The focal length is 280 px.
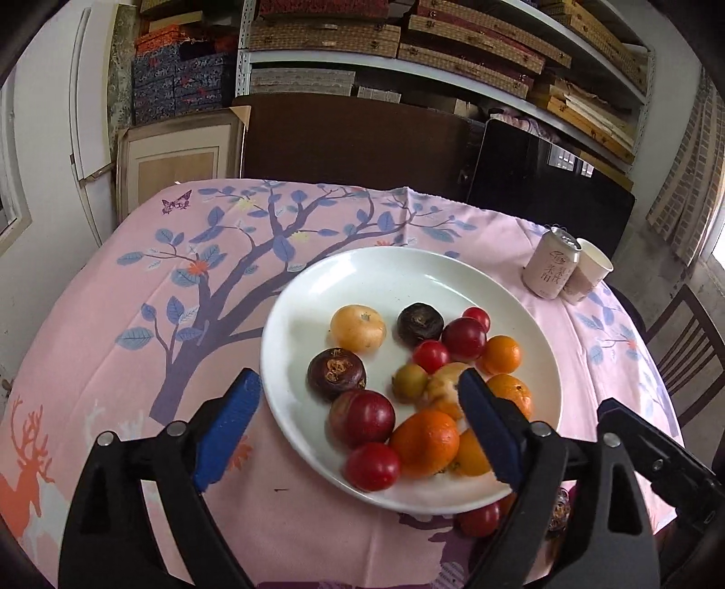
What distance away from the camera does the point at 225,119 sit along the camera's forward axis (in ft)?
2.54

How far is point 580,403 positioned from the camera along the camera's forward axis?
21.2 centimetres

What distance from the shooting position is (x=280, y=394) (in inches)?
6.54

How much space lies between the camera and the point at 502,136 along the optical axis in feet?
2.54

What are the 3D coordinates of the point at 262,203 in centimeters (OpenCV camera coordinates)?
(-14.6, -14.4, 38.9)

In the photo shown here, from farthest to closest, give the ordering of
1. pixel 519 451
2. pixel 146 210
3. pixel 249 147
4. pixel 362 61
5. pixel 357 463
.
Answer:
1. pixel 249 147
2. pixel 362 61
3. pixel 146 210
4. pixel 357 463
5. pixel 519 451

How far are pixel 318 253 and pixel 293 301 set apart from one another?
11.5cm

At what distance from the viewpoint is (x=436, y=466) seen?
0.13 metres

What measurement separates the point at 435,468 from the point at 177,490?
0.444ft

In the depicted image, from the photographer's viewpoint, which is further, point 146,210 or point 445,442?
point 146,210

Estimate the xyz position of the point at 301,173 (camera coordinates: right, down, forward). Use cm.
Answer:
(-21.3, -46.6, 95.3)

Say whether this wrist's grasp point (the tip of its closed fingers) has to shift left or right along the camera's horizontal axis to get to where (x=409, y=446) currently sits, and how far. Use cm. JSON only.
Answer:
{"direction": "right", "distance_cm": 2.8}

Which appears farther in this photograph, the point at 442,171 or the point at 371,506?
the point at 442,171

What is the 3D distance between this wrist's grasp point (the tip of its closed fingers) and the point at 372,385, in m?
0.09

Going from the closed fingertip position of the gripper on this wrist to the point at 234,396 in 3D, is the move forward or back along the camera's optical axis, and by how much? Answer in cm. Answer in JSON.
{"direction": "back", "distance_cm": 4.0}

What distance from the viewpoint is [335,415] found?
154 millimetres

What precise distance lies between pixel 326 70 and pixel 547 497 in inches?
45.10

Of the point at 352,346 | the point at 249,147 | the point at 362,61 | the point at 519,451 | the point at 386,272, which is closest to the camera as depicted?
the point at 519,451

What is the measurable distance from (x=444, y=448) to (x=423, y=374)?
0.06 meters

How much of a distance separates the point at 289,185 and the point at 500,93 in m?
0.94

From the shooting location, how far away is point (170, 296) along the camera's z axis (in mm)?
241

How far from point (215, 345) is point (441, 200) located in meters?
0.46

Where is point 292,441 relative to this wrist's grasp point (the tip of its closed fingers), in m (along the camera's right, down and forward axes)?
(-0.038, 0.047, 0.010)

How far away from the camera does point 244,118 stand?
78.1 cm

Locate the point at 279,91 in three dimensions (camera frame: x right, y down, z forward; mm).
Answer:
(-294, -773, 801)

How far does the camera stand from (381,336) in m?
0.21
